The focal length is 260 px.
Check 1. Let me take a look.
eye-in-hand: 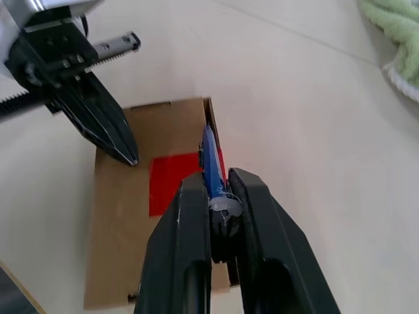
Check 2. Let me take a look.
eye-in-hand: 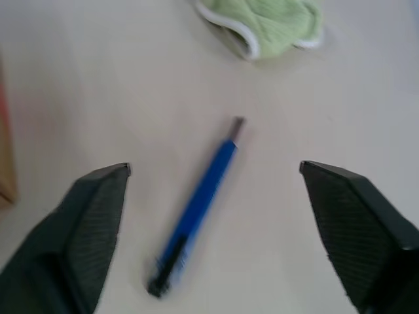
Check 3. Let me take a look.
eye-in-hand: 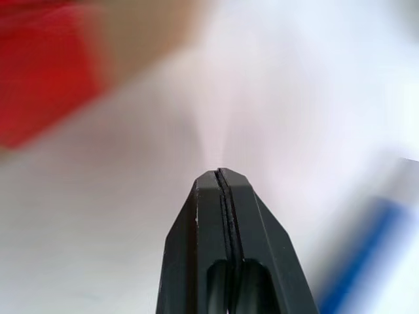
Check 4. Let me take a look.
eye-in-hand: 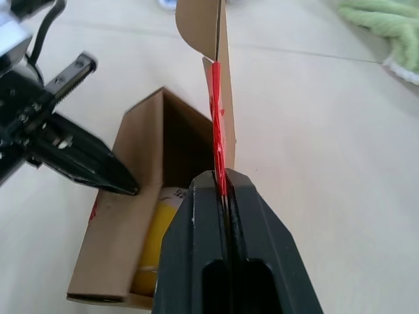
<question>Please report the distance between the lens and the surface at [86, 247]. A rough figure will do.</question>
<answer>roughly 6 inches</answer>
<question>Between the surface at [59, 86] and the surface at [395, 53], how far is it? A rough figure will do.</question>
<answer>roughly 13 inches</answer>
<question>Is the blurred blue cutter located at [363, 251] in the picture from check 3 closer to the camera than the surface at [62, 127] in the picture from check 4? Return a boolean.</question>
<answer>true</answer>
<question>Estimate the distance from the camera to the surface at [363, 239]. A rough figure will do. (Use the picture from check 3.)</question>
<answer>roughly 5 inches</answer>
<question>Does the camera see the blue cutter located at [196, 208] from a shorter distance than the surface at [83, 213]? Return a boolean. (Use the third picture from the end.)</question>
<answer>false</answer>
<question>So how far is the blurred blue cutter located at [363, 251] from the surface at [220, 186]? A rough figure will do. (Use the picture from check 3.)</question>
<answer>roughly 4 inches</answer>
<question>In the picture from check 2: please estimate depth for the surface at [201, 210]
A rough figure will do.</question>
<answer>roughly 7 inches</answer>
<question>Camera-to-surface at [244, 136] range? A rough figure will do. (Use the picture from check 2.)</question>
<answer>roughly 9 inches</answer>
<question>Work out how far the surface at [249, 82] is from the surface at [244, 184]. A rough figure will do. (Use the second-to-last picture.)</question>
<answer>roughly 3 inches</answer>
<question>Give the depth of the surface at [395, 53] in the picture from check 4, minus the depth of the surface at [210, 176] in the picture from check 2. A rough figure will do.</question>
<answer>4 inches</answer>
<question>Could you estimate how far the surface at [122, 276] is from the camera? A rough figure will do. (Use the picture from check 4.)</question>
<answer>roughly 5 inches</answer>
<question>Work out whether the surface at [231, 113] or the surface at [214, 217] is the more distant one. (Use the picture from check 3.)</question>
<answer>the surface at [231, 113]</answer>
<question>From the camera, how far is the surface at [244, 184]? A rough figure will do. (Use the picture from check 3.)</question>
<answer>roughly 3 inches</answer>
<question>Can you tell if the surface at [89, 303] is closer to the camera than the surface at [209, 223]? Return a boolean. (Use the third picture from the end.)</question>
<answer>true</answer>
